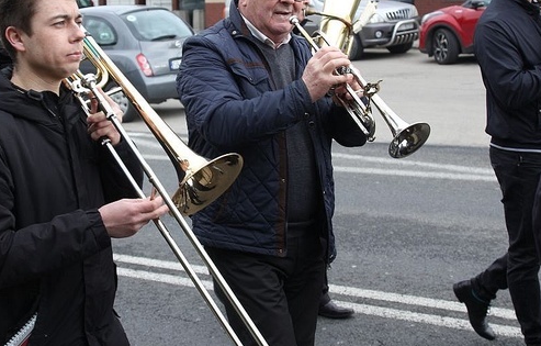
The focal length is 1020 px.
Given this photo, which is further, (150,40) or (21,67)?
(150,40)

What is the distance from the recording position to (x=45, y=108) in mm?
2838

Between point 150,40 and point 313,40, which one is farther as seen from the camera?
point 150,40

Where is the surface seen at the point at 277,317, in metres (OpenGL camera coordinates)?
(0.02, -0.49, -3.45)

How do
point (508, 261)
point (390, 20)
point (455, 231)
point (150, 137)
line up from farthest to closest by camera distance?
1. point (390, 20)
2. point (150, 137)
3. point (455, 231)
4. point (508, 261)

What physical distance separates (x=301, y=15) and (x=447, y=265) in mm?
3104

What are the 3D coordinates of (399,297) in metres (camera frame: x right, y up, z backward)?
(0.75, -0.72, -5.91)

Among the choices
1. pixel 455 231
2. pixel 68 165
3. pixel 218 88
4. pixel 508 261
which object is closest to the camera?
pixel 68 165

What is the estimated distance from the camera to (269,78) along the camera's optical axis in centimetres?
361

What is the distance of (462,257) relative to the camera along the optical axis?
258 inches

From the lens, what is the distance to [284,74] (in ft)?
12.0

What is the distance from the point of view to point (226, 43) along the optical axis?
3.58 meters

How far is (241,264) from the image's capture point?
3.52 metres

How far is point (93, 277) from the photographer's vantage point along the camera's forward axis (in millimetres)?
2862

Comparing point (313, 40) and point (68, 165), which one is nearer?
point (68, 165)

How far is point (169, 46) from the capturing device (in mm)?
13851

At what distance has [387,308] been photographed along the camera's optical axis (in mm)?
5756

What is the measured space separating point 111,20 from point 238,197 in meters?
10.9

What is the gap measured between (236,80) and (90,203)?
892 mm

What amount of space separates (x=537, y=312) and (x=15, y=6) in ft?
9.60

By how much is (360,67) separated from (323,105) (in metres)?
16.5

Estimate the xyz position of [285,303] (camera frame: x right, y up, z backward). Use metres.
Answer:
(0.05, -0.45, -3.54)

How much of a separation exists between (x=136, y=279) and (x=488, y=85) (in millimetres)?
2867
